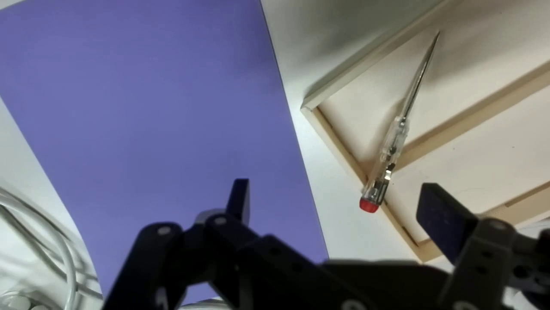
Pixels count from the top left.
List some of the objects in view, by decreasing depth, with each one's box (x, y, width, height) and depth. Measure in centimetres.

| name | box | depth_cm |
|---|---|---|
| white cable | [0, 206, 103, 95] | 35.8 |
| white cable | [0, 187, 103, 113] | 35.7 |
| white cable | [0, 195, 76, 115] | 33.5 |
| purple paper sheet | [0, 0, 327, 293] | 28.5 |
| wooden tray | [302, 0, 248, 261] | 24.2 |
| screwdriver with red cap | [359, 31, 81, 182] | 24.0 |

